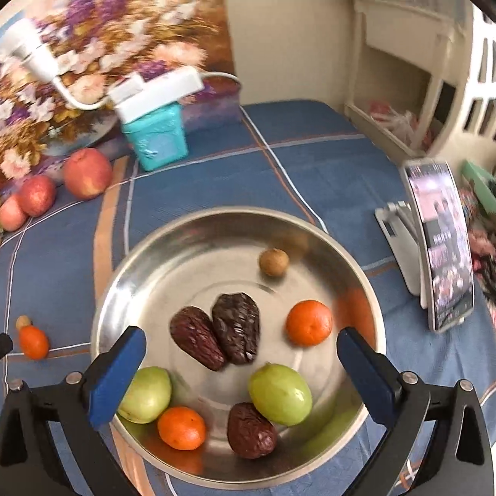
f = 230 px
true width of the small brown fruit near <273, 260> - 25 mm.
the green fruit near <279, 393> distance from viewpoint - 130 mm.
the steel bowl near <203, 255> observed depth - 219 mm.
